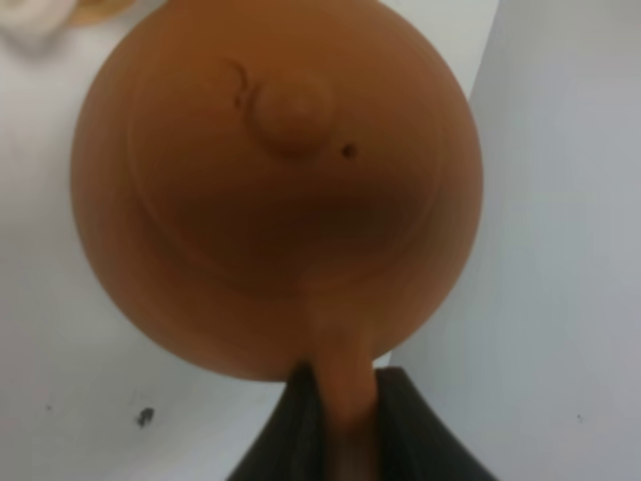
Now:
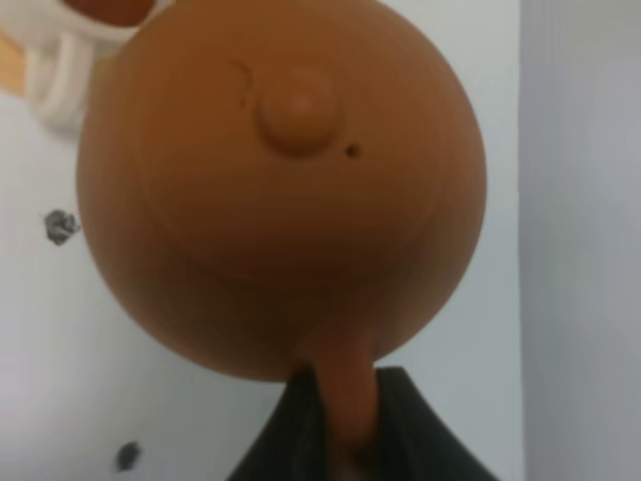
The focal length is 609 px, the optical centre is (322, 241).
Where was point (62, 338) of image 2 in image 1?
out of view
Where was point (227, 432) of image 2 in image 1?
[73, 422]
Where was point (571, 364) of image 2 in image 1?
hidden
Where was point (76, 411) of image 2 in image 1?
out of view
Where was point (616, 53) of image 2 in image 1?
[537, 160]
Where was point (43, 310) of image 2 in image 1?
out of view
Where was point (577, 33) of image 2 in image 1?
[509, 130]
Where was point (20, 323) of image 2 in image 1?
out of view
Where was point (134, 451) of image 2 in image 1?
out of view
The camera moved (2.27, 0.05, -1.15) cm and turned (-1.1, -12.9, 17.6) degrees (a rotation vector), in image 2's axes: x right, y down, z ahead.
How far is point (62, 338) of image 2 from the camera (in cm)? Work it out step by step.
In image 1: out of view, so can't triangulate
Depth ≈ 19.6 cm
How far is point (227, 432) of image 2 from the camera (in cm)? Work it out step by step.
In image 1: (73, 422)
Lens distortion: small
Corrected for the turn = (73, 422) rotated by (1.1, 12.9, -17.6) degrees = (280, 443)
Parallax in x = 280 - 227 = 53 px
Pixels from centre = 280 - 322 = -42 px
Depth = (focal length · move right - pixels from centre · move ahead) / parallax = (609 · 2.27 - (-42) · (-1.15)) / 53 = (1382.43 - 48.3) / 53 = 1334.13 / 53 = 25.2 cm
